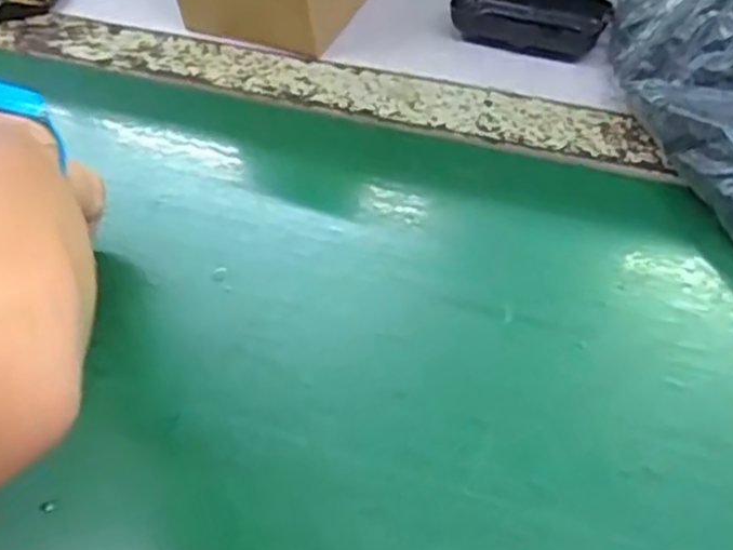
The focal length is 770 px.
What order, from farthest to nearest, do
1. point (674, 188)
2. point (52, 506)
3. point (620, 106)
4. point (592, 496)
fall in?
point (620, 106) → point (674, 188) → point (52, 506) → point (592, 496)

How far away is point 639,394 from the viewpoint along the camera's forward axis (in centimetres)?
37.1

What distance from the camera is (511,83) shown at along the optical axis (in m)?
0.54

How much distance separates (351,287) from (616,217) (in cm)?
15.8

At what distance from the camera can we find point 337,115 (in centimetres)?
52.6

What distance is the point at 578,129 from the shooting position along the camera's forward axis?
1.612 feet

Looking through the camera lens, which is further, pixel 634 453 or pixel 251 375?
pixel 251 375

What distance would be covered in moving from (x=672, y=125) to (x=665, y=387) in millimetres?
161

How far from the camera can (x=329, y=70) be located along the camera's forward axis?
0.56 m

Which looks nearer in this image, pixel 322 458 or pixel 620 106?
pixel 322 458

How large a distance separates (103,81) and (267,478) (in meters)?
0.34

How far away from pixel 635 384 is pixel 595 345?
30 millimetres

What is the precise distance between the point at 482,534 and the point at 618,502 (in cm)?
6.5

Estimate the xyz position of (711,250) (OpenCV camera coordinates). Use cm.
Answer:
(19.4, -1.4, 42.0)

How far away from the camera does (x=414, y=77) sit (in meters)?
0.54

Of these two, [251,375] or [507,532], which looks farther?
[251,375]

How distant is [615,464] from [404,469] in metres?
0.10

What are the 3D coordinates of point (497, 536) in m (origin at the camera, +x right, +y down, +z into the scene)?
(0.062, 0.123, 0.351)

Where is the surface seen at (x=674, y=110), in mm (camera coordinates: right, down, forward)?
(178, -95, 438)

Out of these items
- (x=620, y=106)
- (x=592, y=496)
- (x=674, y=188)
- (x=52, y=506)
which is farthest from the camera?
(x=620, y=106)

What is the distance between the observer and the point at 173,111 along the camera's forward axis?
545 mm

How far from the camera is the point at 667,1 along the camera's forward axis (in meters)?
0.48

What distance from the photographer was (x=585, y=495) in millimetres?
347
